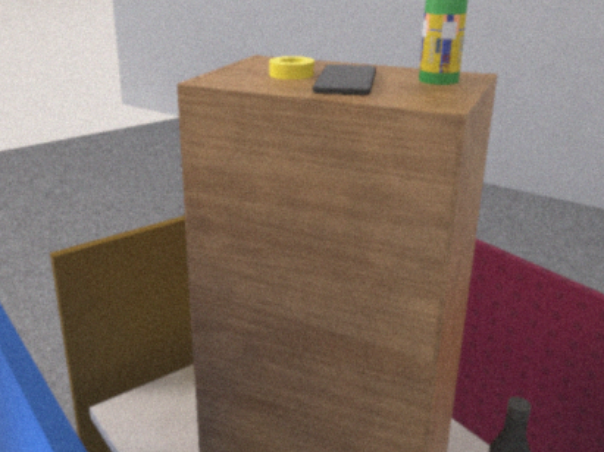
Q1. Is the distance from the camera to the phone at (346, 79) greater than the distance to the surface at (269, 345)? (yes/no)
A1. no

Q2. Find the depth of the bottle at (444, 27).
A2. 75.8 centimeters

Q3. Depth estimate for the surface at (388, 380), please.
A3. 83.4 centimeters

Q4. Identify the one closer to the camera: the surface at (381, 339) or the surface at (219, 451).
A4. the surface at (381, 339)

Q5. How far does the camera sit from the surface at (356, 232)?
A5. 76.7 centimeters

